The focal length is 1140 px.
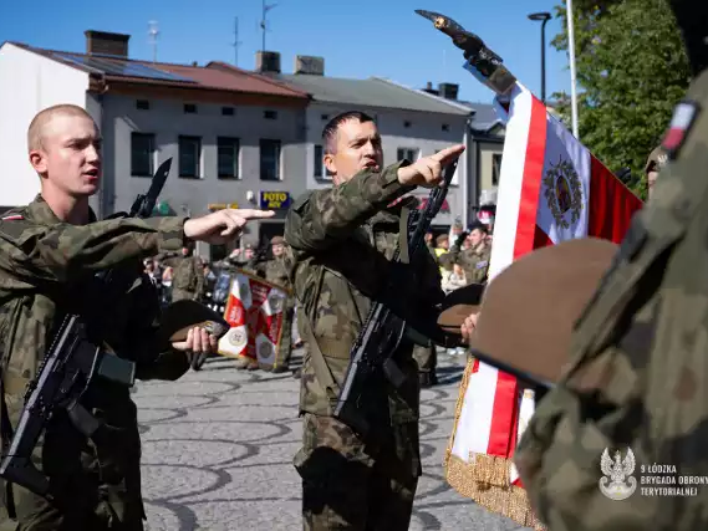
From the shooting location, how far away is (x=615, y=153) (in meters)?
23.9

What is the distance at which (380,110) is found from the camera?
4886 centimetres

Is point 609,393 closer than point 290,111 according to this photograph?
Yes

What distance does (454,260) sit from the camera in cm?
1946

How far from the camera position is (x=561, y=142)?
4391 mm

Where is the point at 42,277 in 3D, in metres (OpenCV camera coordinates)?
(-1.00, 0.04, 3.64)

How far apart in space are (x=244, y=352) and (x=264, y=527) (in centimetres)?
1027

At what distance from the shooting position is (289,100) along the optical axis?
45569 mm

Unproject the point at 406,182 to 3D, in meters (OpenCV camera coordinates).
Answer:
(0.17, -0.26, 3.61)

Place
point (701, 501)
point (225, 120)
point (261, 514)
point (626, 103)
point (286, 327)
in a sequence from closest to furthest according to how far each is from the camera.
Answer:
point (701, 501)
point (261, 514)
point (286, 327)
point (626, 103)
point (225, 120)

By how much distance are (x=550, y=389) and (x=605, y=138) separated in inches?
916

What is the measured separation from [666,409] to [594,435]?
10 centimetres

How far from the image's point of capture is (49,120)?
3919 millimetres

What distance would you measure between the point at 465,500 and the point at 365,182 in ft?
12.5

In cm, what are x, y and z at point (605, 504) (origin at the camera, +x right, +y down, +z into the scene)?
(27, 26, 124)

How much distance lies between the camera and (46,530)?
3660 mm

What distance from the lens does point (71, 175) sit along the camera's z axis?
3.87 metres

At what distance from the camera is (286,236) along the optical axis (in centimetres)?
431

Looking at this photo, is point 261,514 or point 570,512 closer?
point 570,512

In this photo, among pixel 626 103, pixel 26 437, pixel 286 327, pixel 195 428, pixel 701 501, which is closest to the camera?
pixel 701 501

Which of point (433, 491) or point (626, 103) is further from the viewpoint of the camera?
point (626, 103)

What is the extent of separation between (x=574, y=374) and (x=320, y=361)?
3.36 metres

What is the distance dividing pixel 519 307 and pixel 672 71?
74.7 feet
